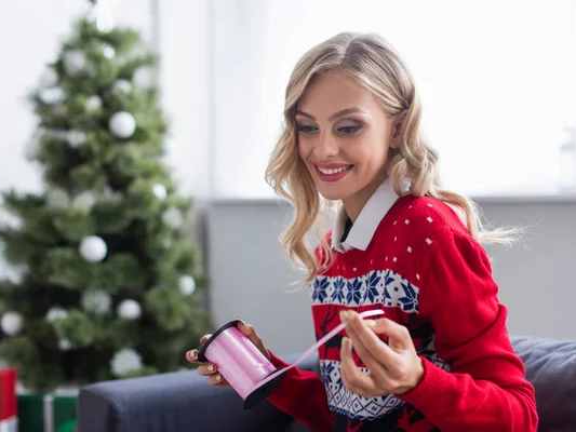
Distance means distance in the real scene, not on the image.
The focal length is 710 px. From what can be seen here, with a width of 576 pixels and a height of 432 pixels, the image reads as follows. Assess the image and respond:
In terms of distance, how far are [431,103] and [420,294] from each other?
4.20ft

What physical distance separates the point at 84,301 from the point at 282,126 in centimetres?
134

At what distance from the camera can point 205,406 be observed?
1.55 metres

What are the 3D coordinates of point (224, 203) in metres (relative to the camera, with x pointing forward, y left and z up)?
(2.95, 0.27, 0.05)

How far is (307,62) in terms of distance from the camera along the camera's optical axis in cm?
117

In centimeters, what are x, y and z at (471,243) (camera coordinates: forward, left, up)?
(106, -27, -4)

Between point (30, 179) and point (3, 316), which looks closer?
point (3, 316)

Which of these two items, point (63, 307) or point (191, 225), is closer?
point (63, 307)

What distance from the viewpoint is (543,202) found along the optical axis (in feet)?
6.17

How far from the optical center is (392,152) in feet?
3.97

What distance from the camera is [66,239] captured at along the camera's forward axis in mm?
2398

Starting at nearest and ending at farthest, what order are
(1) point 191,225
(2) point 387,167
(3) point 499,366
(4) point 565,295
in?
(3) point 499,366 → (2) point 387,167 → (4) point 565,295 → (1) point 191,225

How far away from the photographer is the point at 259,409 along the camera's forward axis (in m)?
1.65

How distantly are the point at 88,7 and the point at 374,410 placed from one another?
207cm

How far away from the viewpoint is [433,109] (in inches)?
87.3

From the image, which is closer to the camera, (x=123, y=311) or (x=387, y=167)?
(x=387, y=167)

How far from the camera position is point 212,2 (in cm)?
301

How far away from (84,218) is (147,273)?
0.99 ft

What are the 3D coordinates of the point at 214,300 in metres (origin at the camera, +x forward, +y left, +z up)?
(3.03, 0.31, -0.36)

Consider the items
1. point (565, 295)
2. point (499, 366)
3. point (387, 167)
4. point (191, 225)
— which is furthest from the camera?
point (191, 225)

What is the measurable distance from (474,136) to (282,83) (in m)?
0.94

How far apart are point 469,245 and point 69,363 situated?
5.97 ft

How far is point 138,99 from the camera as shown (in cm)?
247
